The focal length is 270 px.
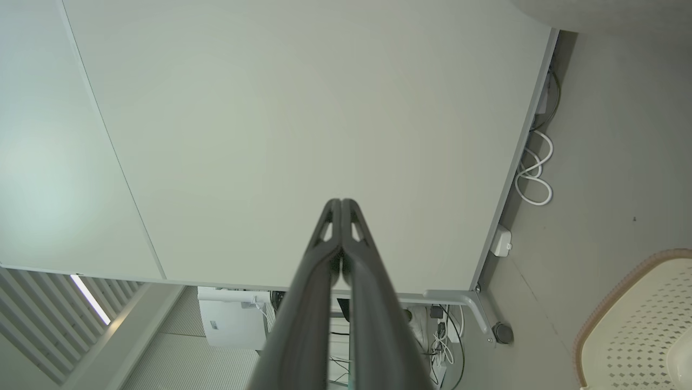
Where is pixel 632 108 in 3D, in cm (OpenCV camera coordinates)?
(55.3, -16.3, 47.3)

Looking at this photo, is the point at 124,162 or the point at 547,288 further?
the point at 124,162

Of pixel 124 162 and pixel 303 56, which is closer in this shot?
pixel 303 56

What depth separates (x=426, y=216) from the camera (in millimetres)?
840

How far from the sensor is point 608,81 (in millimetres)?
522

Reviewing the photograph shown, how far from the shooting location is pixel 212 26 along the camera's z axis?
0.603m

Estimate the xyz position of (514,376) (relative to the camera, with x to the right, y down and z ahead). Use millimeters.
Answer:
(549, 583, 817)

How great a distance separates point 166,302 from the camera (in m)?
2.295

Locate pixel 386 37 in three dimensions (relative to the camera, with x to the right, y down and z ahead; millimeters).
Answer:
(102, -360, 606)

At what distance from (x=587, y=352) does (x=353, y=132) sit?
0.640 metres

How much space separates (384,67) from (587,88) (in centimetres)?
46.7

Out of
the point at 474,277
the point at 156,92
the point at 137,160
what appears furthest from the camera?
the point at 474,277

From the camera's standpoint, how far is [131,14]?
589 millimetres

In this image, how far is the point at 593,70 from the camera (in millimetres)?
558

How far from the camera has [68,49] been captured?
2.050 feet

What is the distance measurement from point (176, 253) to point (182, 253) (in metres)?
0.023

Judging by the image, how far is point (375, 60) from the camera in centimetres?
63.1

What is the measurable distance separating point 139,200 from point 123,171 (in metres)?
0.104

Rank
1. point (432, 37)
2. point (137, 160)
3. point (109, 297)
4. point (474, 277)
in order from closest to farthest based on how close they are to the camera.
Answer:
1. point (432, 37)
2. point (137, 160)
3. point (474, 277)
4. point (109, 297)

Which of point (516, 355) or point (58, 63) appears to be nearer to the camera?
point (58, 63)

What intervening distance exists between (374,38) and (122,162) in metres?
0.795

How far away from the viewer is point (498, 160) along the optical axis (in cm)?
73.8

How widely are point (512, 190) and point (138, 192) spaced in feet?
3.964
